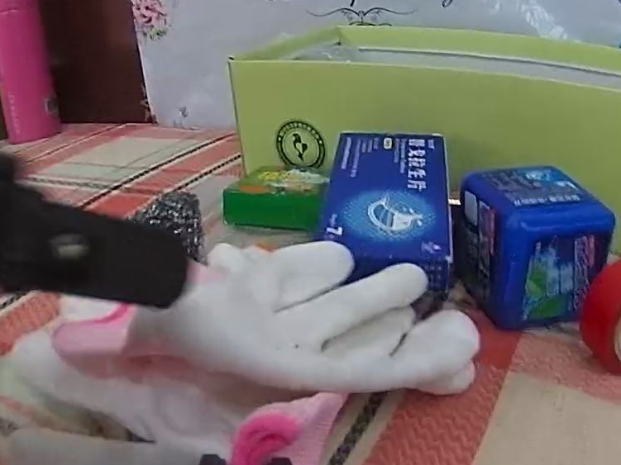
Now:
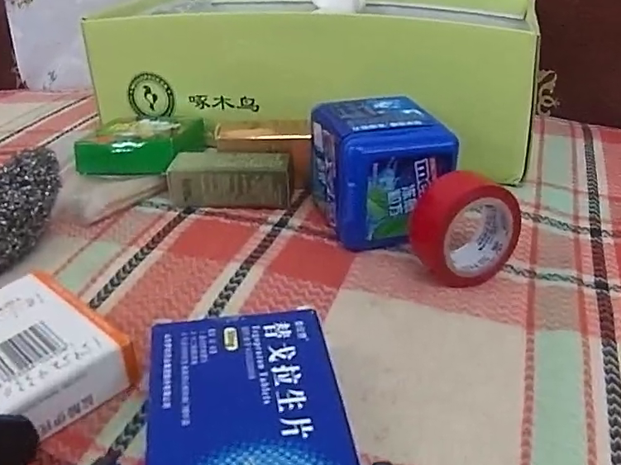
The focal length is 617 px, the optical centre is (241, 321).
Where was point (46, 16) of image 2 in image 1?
[179, 50]
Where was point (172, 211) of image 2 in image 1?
hidden
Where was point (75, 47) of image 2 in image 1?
[209, 84]
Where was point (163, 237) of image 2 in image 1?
hidden
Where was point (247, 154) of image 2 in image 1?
hidden
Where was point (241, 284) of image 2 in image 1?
hidden
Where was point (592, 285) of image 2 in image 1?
out of view
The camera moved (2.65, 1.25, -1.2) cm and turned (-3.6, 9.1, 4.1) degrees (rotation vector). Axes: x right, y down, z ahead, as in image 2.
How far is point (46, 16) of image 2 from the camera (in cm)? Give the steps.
In image 1: (179, 50)
Lens distortion: too large to triangulate
Estimated depth ~ 53.0 cm
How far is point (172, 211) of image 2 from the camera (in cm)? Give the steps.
In image 1: hidden, so can't triangulate
Estimated depth ~ 30.9 cm
